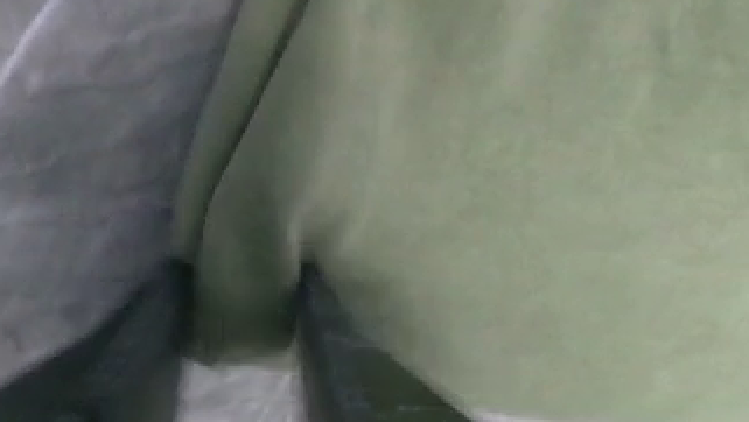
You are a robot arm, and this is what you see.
Should the hand be moved left or right to match up with the fabric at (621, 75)?
Answer:
Right.
Range to the fabric in cm?
Answer:
About 15.6cm.
